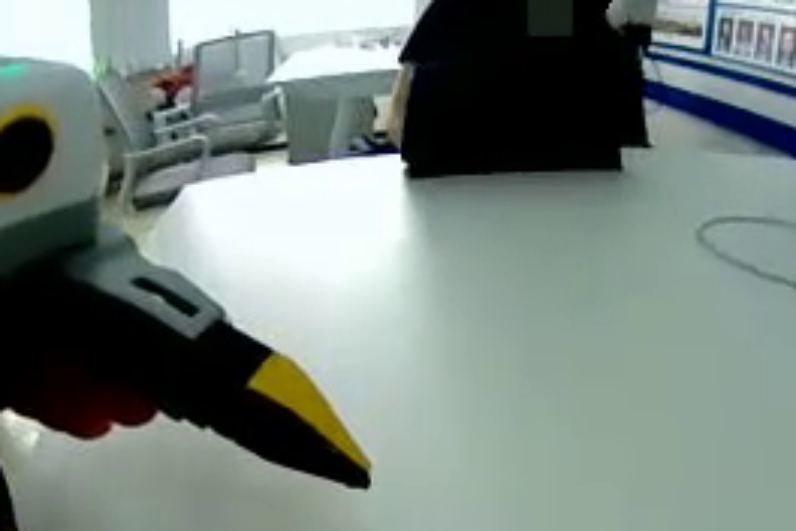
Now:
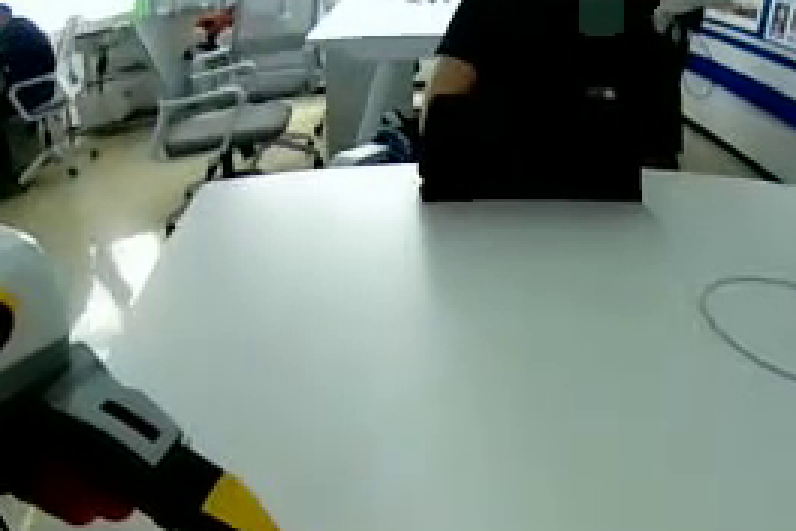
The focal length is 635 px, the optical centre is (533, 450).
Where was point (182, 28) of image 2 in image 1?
[141, 90]
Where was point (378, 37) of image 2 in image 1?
[337, 76]
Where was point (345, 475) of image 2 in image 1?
[367, 380]
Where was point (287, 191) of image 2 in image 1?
[274, 182]
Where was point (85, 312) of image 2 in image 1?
hidden
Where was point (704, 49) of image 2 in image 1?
[653, 72]
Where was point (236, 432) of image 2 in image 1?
hidden
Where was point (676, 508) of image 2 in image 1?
[718, 386]
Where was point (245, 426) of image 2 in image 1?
hidden
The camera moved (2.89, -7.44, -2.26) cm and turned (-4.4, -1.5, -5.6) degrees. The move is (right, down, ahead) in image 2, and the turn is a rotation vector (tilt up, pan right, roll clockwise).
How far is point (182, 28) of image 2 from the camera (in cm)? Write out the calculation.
Match in image 1: (141, 90)
Lens distortion: too large to triangulate
Depth by eye ≈ 266.0 cm
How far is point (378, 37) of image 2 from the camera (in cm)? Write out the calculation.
Match in image 1: (337, 76)
Lens distortion: too large to triangulate
Depth by eye ≈ 159.7 cm
